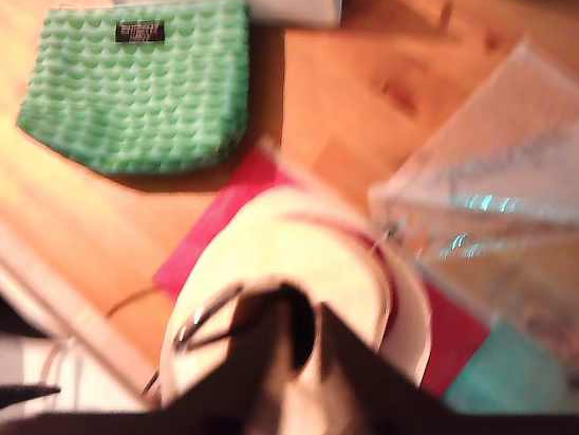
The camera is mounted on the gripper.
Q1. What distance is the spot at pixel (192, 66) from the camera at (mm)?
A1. 432 mm.

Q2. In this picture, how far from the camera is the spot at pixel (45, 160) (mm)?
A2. 504 mm.

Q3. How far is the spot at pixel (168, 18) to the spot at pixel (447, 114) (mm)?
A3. 270 mm.

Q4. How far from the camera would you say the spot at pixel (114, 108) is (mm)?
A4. 460 mm.

